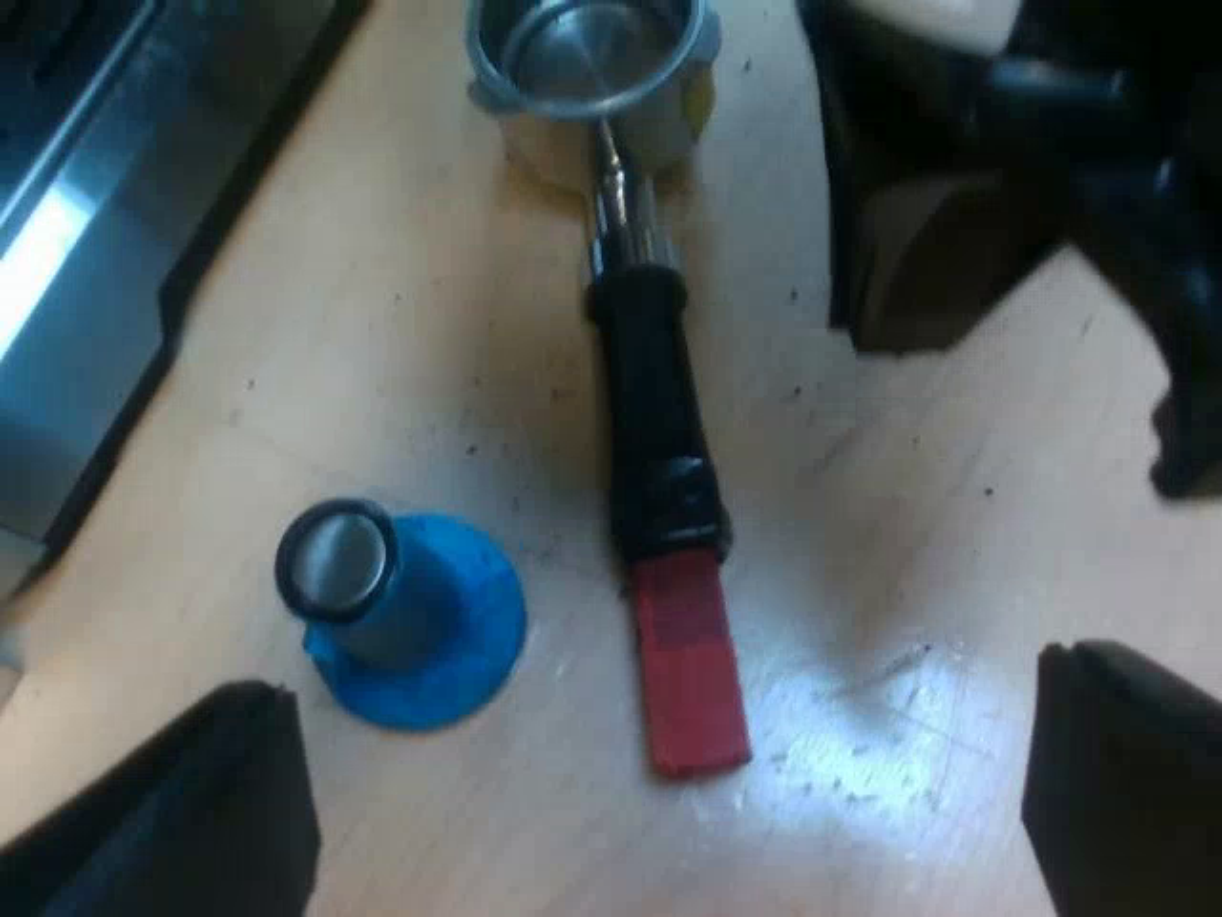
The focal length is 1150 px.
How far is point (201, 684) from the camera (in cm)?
28.2
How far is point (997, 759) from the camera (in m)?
0.263
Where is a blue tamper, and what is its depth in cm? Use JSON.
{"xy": [409, 602], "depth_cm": 22.4}
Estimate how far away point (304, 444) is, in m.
0.297
